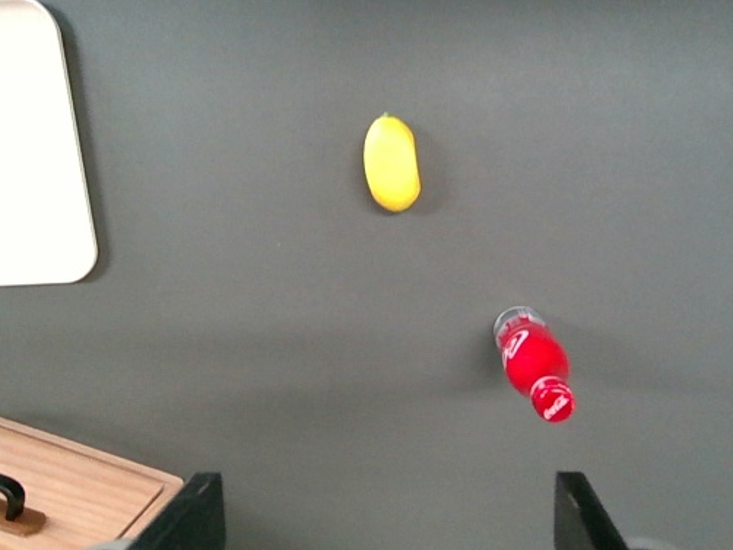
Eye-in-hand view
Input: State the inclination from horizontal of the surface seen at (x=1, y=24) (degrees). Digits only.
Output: 0
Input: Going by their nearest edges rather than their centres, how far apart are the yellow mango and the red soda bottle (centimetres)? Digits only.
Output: 13.8
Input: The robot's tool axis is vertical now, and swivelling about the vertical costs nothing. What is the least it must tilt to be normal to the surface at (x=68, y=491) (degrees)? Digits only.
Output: 85
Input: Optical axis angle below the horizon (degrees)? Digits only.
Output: 78
